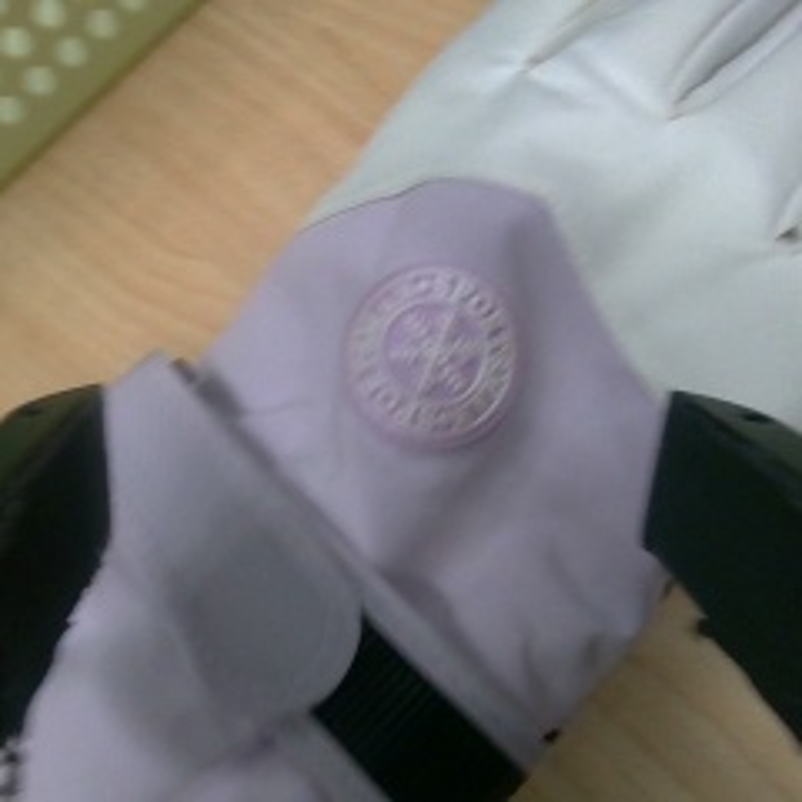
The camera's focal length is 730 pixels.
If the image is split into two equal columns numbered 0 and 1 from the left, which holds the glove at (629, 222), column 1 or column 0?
column 1
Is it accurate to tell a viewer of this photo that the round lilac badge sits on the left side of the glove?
yes
